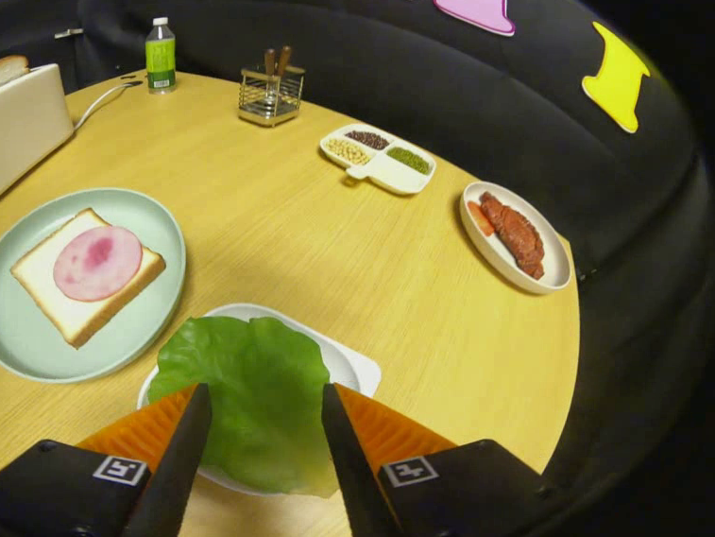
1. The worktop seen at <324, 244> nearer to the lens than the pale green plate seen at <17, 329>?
no
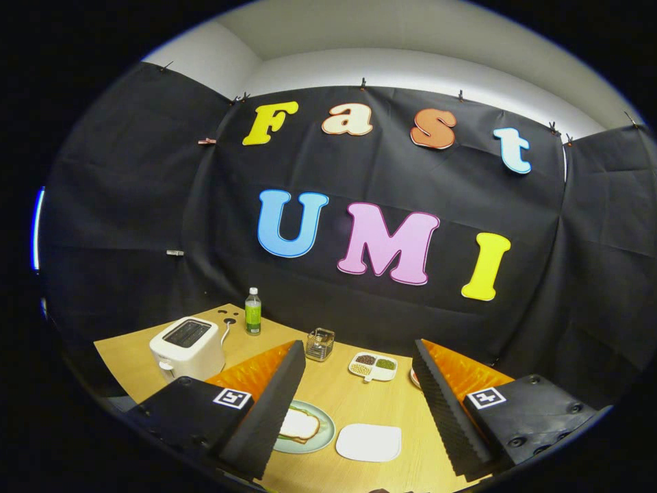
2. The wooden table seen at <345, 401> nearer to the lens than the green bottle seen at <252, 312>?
yes
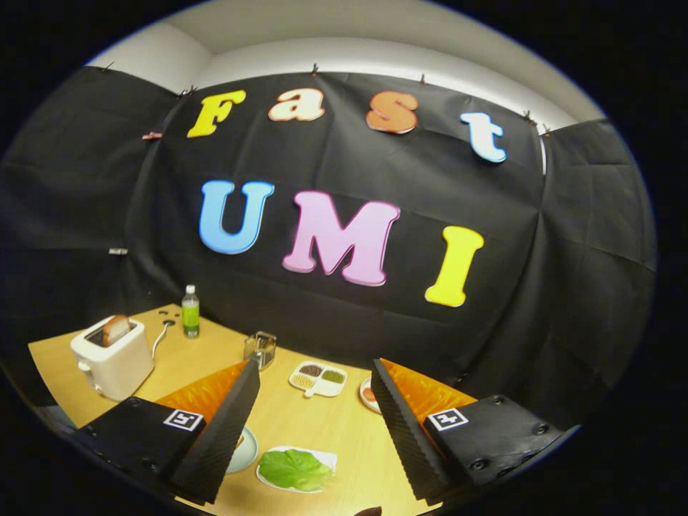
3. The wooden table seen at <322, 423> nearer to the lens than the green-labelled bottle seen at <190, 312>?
yes
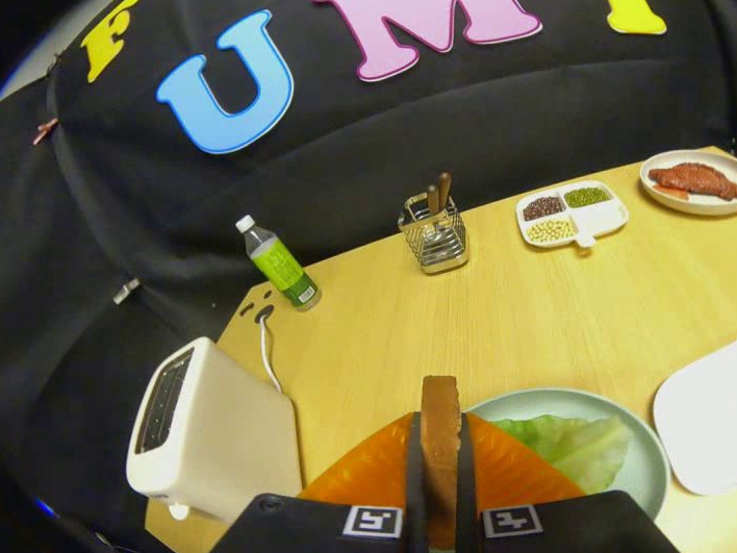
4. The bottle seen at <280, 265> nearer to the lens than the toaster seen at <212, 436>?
no
